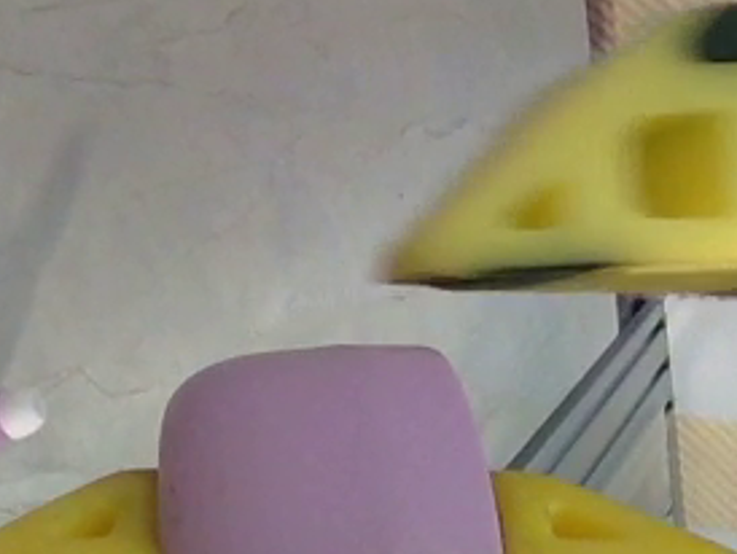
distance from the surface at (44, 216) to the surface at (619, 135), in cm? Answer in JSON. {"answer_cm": 20.8}
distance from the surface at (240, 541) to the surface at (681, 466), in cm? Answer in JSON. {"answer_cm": 73.4}
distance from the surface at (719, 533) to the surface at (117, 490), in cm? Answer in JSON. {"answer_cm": 74.7}
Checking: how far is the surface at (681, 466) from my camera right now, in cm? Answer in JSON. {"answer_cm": 76.3}
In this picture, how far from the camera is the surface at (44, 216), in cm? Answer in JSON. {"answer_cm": 27.9}
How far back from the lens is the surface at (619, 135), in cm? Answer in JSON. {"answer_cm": 10.4}
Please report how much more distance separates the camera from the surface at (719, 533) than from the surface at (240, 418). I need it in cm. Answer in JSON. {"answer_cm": 68.8}
